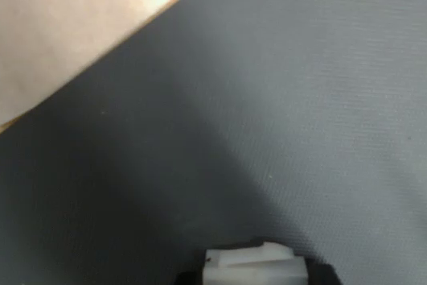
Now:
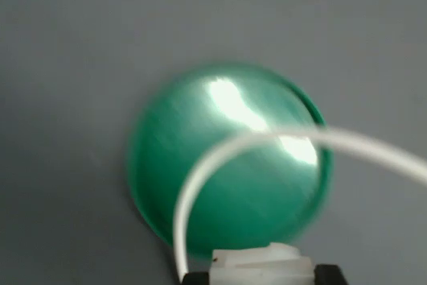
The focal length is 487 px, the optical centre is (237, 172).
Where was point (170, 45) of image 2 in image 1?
out of view
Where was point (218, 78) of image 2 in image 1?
out of view
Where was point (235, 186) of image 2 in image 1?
out of view
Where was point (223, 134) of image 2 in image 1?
out of view
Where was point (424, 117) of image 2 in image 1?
out of view
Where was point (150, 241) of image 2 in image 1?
out of view
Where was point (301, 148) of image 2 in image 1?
out of view
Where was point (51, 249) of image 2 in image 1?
out of view
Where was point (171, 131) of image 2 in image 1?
out of view
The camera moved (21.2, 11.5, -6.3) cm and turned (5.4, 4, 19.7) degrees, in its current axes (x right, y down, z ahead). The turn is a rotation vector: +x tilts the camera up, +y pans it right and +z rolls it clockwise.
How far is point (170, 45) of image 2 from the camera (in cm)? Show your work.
In image 1: out of view, so can't triangulate
Depth by eye ≈ 21.0 cm
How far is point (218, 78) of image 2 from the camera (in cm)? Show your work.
In image 1: out of view, so can't triangulate
Depth by eye ≈ 21.2 cm
